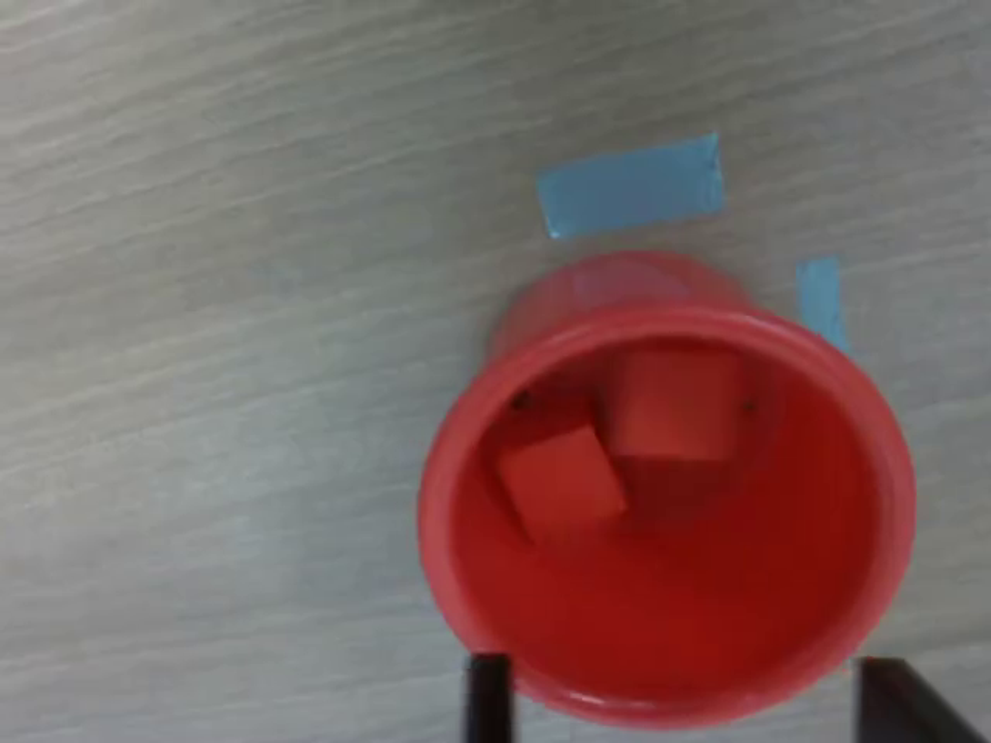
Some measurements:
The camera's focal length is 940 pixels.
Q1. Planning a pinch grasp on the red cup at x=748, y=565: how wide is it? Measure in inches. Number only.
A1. 3.7

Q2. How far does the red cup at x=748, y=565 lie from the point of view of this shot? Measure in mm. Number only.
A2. 224

